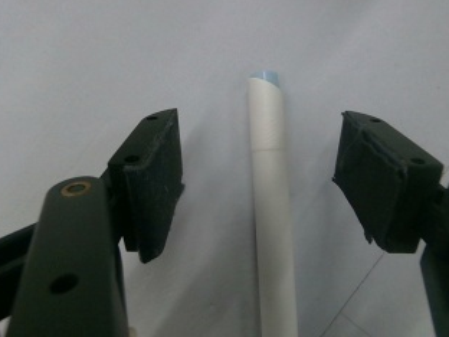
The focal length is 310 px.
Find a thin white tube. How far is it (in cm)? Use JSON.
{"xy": [272, 208], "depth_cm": 10.8}
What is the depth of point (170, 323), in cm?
11.6
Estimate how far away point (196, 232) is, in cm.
11.7
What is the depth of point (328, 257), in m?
0.12
